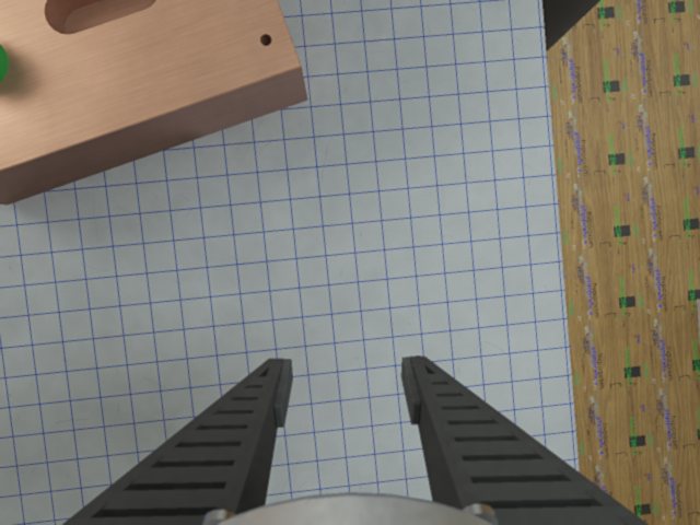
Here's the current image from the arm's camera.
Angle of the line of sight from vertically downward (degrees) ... 3°
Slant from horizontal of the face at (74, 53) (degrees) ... 0°
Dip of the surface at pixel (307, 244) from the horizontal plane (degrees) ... 0°
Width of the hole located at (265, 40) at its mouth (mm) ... 6 mm
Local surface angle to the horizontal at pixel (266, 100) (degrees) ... 90°
